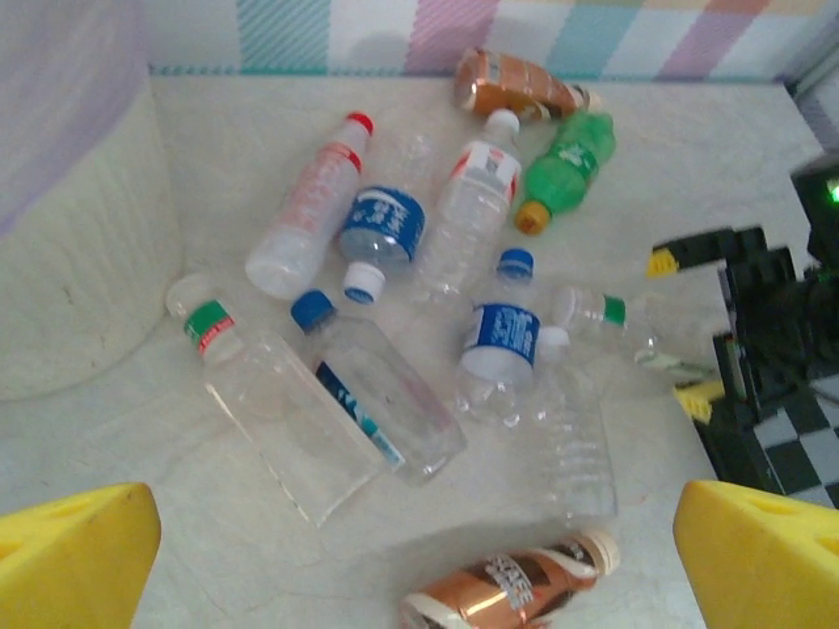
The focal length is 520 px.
After a vertical cut through the gripper's center, which piece, left or right, should I keep to get rid of the brown bottle at <511, 590>?

Left

Which side of the image is free of the green bottle at <564, 164>, left or right?

Left

If the camera moved only as far as the green bottle at <564, 164> is away, would it still fall short of the brown bottle at <511, 590>?

No

